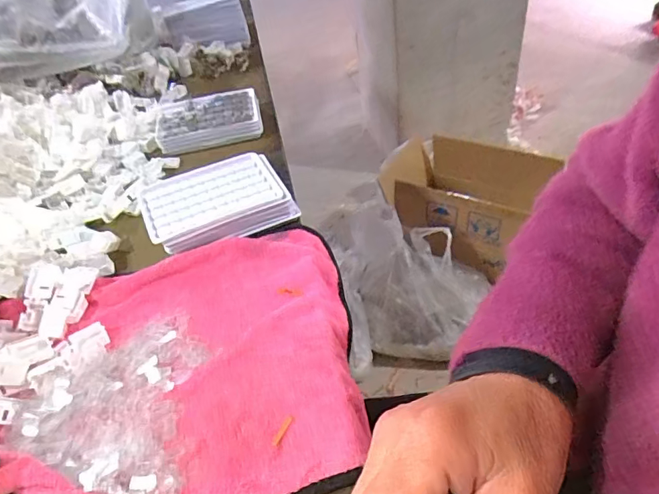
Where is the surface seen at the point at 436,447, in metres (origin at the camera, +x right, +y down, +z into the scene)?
(0.041, 0.077, 0.176)

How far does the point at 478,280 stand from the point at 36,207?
0.957 m

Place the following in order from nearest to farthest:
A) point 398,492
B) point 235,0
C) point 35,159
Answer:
point 398,492, point 35,159, point 235,0

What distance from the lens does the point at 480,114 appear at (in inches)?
73.71

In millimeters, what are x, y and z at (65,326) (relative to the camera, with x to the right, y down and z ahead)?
(-220, 68, 418)

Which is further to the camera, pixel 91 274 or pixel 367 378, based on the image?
pixel 367 378

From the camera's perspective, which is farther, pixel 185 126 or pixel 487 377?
pixel 185 126

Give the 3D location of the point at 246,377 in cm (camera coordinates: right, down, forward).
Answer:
(-6.2, 10.0, 36.3)

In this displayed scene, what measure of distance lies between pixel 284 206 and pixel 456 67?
1524 millimetres

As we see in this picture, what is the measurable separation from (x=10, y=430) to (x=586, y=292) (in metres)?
0.388

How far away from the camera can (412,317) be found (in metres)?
1.141

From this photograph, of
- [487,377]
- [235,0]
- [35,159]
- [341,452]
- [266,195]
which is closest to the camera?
[487,377]

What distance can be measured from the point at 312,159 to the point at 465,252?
79.7cm

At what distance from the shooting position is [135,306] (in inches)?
16.92

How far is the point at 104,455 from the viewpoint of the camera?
1.079ft

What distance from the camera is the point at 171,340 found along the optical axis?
39.5 centimetres

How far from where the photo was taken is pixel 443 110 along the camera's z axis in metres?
1.852

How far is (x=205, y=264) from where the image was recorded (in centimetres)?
45.9

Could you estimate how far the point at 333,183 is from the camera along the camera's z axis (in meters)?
1.746

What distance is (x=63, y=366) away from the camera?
383 millimetres

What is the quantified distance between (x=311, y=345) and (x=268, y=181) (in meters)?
0.201

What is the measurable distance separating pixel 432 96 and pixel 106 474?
1757mm

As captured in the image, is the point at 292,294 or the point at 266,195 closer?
the point at 292,294
